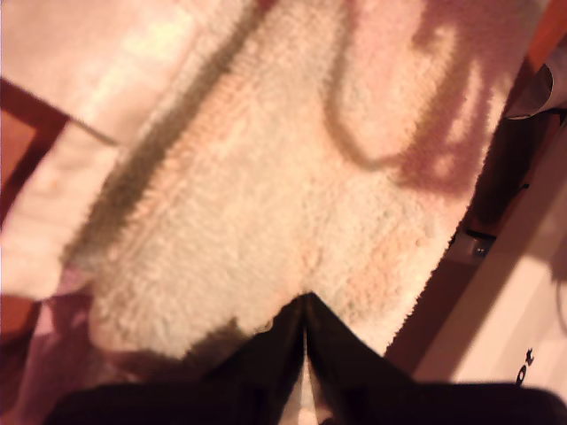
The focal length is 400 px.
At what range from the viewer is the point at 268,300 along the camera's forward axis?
11.2cm

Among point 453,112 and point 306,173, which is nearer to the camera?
point 306,173

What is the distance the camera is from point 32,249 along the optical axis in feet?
0.260

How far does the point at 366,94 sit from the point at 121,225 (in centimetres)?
8.2

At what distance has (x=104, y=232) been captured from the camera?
0.293ft

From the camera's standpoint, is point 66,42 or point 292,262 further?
point 292,262

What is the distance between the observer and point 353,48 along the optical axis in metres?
0.119

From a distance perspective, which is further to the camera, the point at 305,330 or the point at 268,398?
the point at 305,330

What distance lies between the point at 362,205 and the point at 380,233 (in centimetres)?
1.4

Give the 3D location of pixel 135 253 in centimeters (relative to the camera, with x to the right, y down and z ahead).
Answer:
(-3.6, 0.7, 9.1)

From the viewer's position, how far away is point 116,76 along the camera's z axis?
8.2 cm

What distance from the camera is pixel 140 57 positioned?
85 millimetres

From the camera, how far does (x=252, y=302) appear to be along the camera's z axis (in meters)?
0.108

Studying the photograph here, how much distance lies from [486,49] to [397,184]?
0.061 metres

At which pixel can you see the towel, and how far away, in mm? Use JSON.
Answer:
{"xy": [266, 204], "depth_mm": 109}

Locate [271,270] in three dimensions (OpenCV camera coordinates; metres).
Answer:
(-0.006, 0.014, 0.111)

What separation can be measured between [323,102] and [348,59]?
0.050 feet

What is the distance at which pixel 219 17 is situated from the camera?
92 millimetres
